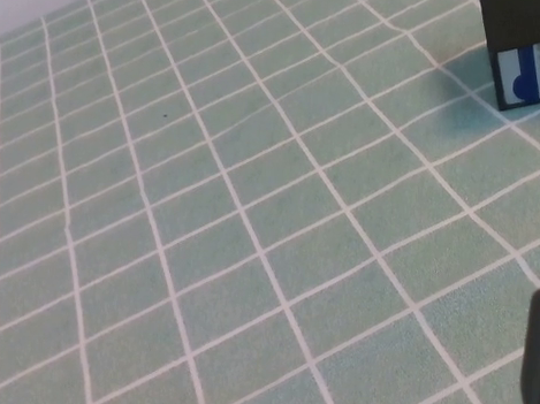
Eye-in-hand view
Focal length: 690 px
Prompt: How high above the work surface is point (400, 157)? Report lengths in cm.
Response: Roughly 0.0 cm

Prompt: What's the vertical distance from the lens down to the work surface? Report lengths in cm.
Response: Roughly 23.1 cm

